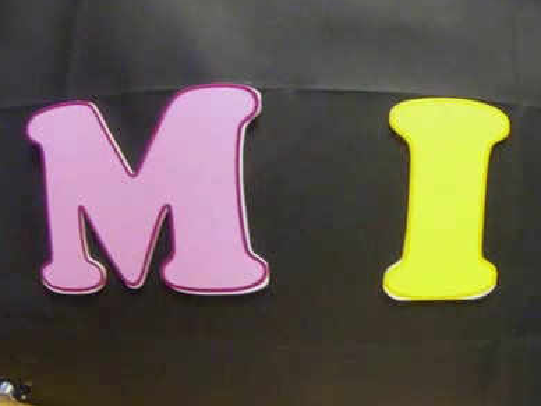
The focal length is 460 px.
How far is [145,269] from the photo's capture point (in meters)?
0.60

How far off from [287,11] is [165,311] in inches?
19.62

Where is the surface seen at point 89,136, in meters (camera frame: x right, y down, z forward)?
(-0.260, -0.111, 0.591)

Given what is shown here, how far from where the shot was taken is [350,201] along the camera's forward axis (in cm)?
56.3

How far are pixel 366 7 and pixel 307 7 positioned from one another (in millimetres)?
79

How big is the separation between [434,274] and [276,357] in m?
0.26

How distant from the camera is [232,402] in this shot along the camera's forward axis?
62.9cm

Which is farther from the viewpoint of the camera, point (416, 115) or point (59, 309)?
point (59, 309)

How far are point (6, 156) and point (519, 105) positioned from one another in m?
0.76

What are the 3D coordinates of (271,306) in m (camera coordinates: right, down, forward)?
(-0.002, 0.157, 0.589)

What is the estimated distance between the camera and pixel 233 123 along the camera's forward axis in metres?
0.57

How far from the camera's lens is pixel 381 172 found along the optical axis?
556 millimetres

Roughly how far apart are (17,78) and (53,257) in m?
0.32

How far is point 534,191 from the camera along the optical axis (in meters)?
0.53

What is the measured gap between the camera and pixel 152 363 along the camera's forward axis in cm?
63.1

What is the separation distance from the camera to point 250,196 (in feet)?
1.89

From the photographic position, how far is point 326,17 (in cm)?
55.7

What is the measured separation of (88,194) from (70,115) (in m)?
0.14

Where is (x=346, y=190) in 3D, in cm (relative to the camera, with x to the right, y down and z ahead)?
(9.6, -1.9, 56.3)
